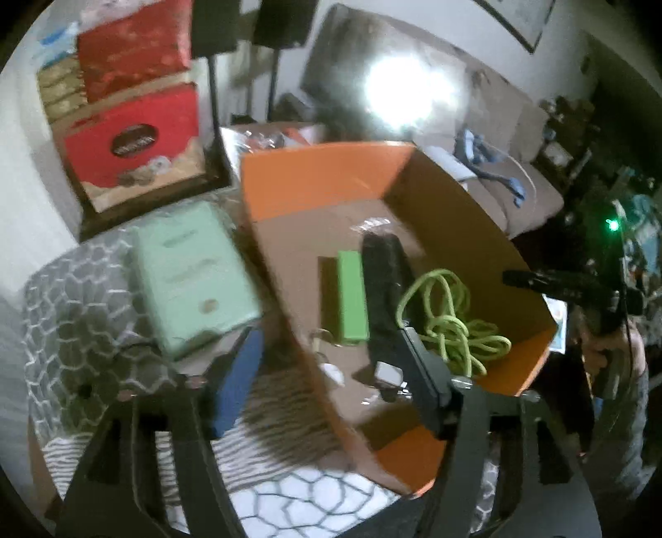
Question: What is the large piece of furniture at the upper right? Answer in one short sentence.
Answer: It is a grey sofa.

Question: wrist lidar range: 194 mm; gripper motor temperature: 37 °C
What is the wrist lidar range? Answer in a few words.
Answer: 194 mm

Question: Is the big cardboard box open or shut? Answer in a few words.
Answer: It's open.

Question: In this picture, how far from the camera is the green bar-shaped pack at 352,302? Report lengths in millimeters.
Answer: 237

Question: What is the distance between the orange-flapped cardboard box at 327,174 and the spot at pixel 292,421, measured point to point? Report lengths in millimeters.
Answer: 264

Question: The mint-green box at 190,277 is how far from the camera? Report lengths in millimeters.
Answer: 162

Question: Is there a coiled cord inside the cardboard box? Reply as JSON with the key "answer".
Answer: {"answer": "yes"}

